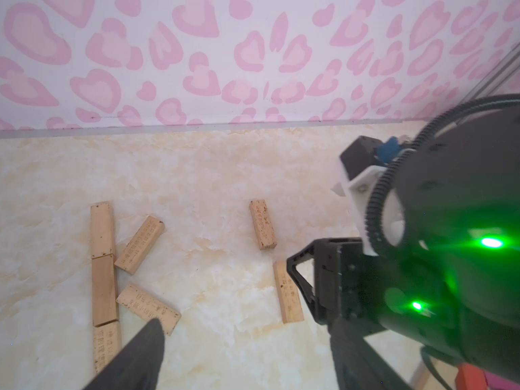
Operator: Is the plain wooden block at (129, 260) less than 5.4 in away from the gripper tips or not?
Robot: no
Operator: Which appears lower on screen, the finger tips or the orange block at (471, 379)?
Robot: the orange block at (471, 379)
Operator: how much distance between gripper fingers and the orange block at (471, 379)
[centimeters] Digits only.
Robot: 37.6
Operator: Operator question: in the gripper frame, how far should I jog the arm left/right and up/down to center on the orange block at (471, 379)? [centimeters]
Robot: right by 28.3 and down by 22.8
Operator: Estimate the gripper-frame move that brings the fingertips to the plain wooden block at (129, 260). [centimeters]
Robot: left by 15.4, down by 11.0 and forward by 16.8
